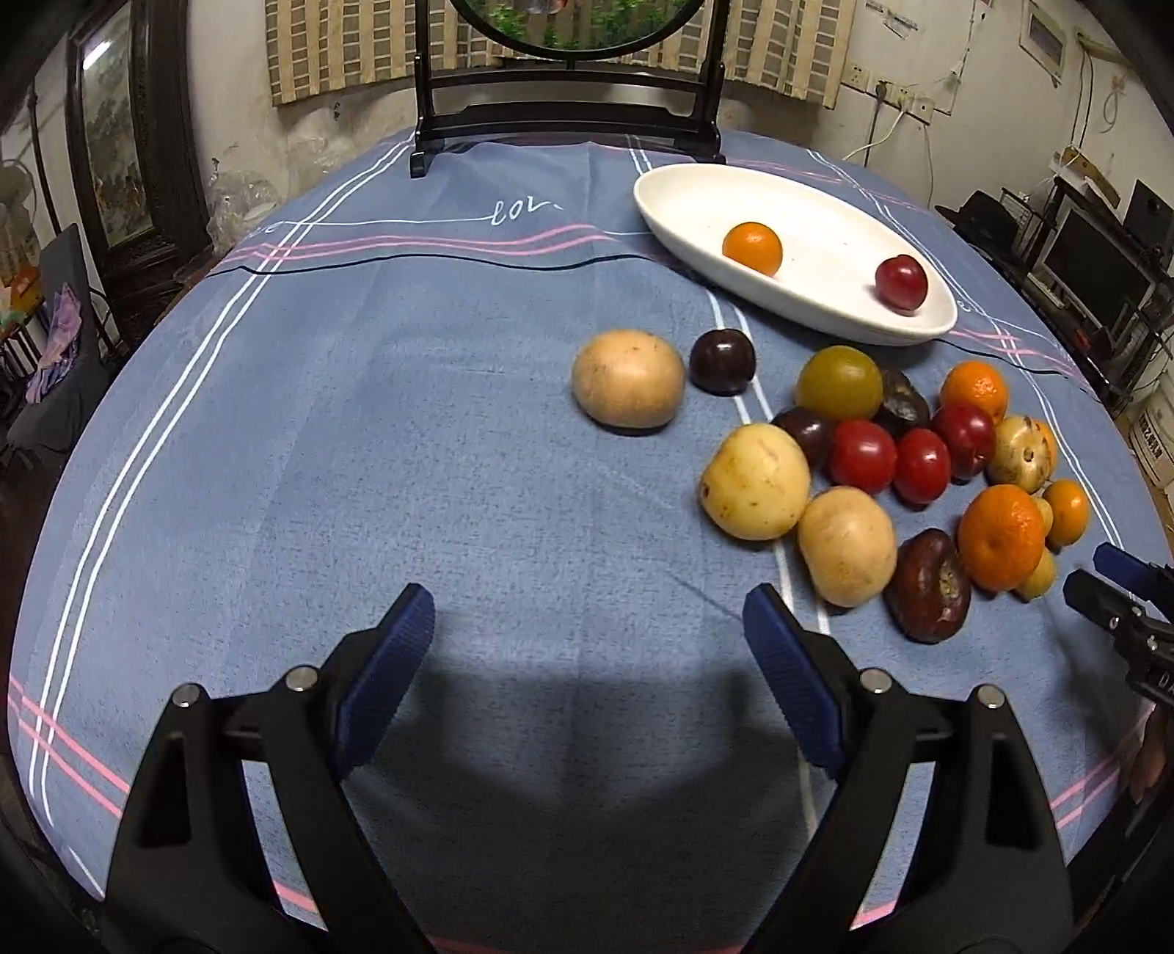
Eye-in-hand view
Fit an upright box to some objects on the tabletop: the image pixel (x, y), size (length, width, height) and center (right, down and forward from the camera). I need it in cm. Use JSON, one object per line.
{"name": "dark brown dried fruit", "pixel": [928, 594], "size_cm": [4.1, 3.6, 2.0], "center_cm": [12.4, 4.5, 12.8]}
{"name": "yellow potato", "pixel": [847, 545], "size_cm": [3.6, 2.9, 3.1], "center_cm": [8.4, 2.7, 13.1]}
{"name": "yellow potato", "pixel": [756, 486], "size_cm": [3.3, 2.9, 3.3], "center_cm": [5.4, 0.7, 14.2]}
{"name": "brown round potato", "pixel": [624, 379], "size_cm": [4.1, 3.1, 2.6], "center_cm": [1.6, -3.5, 17.3]}

